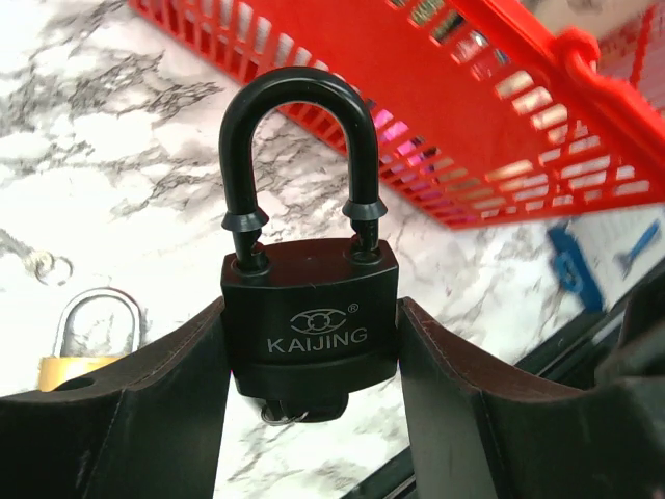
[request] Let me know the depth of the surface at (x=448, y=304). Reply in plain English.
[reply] From the lens, the surface at (x=448, y=304) is about 43.1 cm away.
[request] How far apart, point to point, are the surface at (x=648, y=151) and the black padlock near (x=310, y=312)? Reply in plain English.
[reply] The estimated distance from the black padlock near (x=310, y=312) to the surface at (x=648, y=151) is 20.9 cm.
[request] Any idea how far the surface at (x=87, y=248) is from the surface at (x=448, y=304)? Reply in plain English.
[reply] From the surface at (x=87, y=248) to the surface at (x=448, y=304) it is 33.7 cm.
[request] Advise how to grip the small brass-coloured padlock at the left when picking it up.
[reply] Grip its body by the sides
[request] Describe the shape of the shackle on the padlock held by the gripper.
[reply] An upside-down U
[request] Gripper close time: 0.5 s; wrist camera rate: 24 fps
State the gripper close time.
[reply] 0.5 s
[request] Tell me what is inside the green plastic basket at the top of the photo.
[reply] The basket at the top is red, not green, and its contents can't be made out clearly.
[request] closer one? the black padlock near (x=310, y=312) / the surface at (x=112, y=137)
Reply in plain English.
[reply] Between the black padlock near (x=310, y=312) and the surface at (x=112, y=137), the one that comes first in depth is the black padlock near (x=310, y=312).
